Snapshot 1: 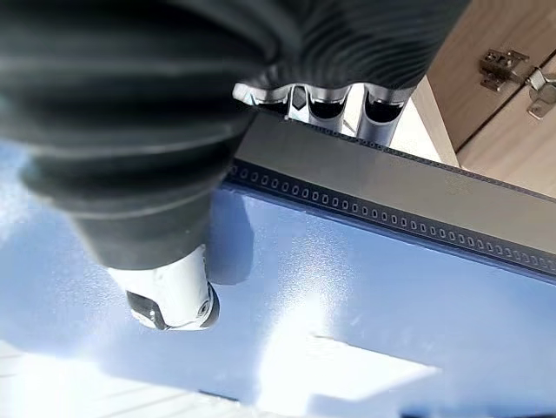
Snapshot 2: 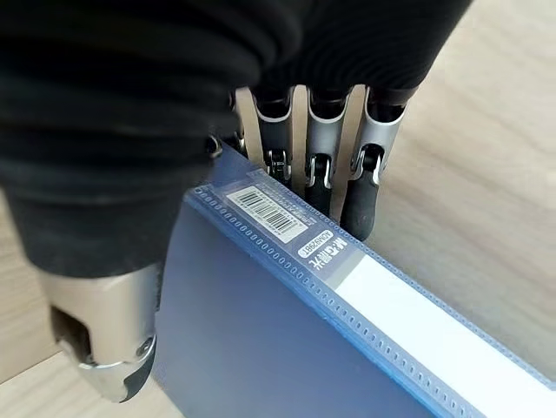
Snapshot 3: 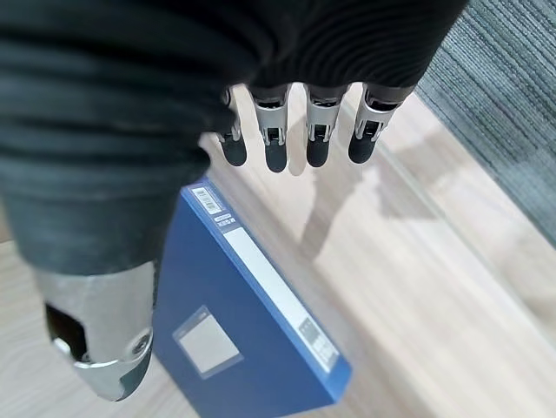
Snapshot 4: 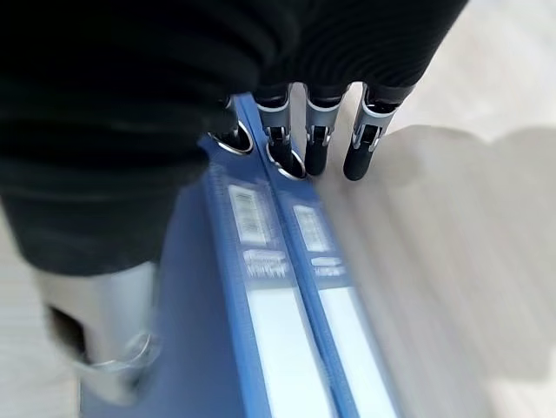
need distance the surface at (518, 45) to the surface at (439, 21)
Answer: about 12.0 centimetres
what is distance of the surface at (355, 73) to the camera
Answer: about 9.3 centimetres
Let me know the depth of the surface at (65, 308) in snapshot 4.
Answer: about 5.9 centimetres
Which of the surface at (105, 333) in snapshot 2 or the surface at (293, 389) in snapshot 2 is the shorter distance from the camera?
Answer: the surface at (105, 333) in snapshot 2
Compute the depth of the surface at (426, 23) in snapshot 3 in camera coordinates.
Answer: about 6.5 centimetres
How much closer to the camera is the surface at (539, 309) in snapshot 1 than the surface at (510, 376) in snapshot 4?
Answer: 2.2 centimetres
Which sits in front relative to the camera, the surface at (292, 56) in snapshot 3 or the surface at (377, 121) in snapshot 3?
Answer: the surface at (292, 56) in snapshot 3
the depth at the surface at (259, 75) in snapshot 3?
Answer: about 8.4 centimetres
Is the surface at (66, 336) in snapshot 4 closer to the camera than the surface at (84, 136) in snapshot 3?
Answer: no
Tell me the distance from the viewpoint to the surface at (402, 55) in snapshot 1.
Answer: about 8.2 centimetres
